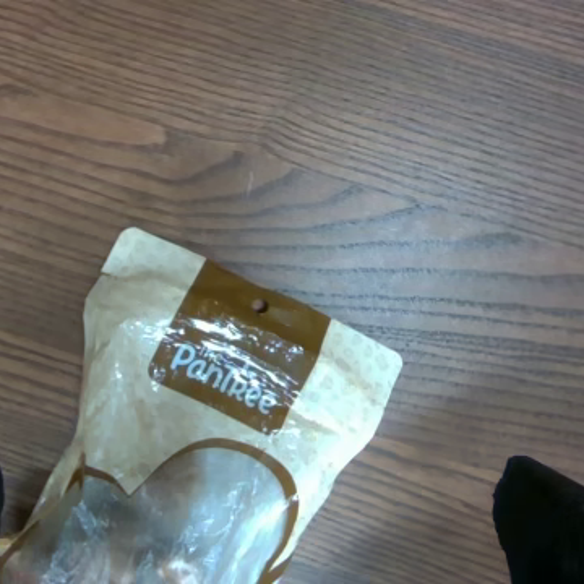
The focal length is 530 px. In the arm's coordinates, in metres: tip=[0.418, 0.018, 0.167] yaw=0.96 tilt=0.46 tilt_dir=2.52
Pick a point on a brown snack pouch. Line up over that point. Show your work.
Brown snack pouch: at (237, 388)
Spot straight below the gripper: (238, 367)
Offset right in the image ≈ 0.000 m
Offset up in the image ≈ -0.011 m
Image right, in the arm's axes = (cos(yaw), sin(yaw)) = (cos(0.96), sin(0.96)) = (0.574, 0.819)
Image up, in the arm's axes = (-sin(yaw), cos(yaw)) = (-0.819, 0.574)
Move = offset right · image right + offset up · image up = 0.000 · (0.574, 0.819) + (-0.011) · (-0.819, 0.574) = (0.009, -0.006) m
Target = tip + move = (0.418, 0.018) + (0.009, -0.006) = (0.427, 0.012) m
Length of the move = √(0.009² + (-0.006)²) = 0.011 m
Lined up already (within 0.02 m)? 0.011 < 0.02, so yes
